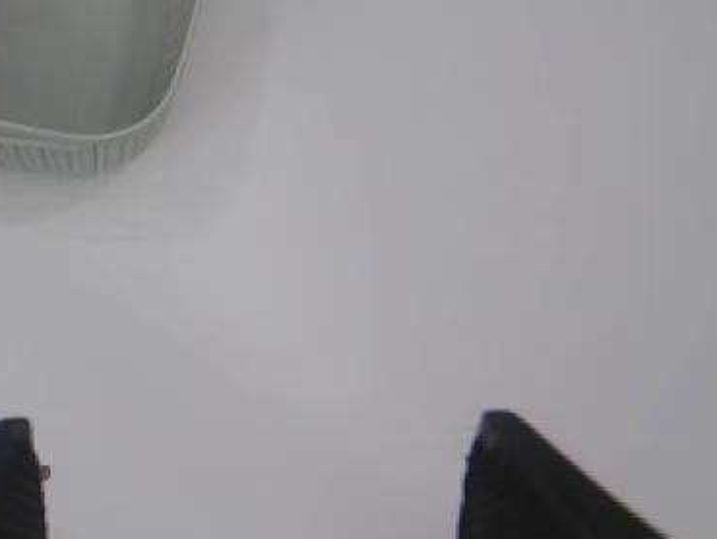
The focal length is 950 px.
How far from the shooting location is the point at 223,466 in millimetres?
443

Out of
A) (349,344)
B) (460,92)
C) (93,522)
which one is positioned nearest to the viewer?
(93,522)

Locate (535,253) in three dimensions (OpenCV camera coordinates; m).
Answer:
(0.090, -0.009, 0.501)

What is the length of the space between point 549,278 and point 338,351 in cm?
11.7

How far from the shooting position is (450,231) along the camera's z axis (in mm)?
493

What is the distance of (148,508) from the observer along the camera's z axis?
0.43m

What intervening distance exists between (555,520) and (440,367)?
0.39 m

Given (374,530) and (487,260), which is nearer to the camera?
(374,530)

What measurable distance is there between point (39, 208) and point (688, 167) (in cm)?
34.0

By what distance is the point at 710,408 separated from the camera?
50.4 centimetres

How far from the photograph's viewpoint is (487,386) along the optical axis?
0.48 meters

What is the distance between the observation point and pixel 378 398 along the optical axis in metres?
0.47

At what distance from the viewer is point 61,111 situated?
45.8 centimetres

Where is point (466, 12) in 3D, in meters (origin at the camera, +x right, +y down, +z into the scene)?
(0.058, -0.139, 0.522)

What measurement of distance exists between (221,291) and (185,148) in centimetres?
7.6

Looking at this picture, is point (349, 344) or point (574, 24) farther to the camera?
point (574, 24)

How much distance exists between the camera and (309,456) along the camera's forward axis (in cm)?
45.3

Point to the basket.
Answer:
[161,47]
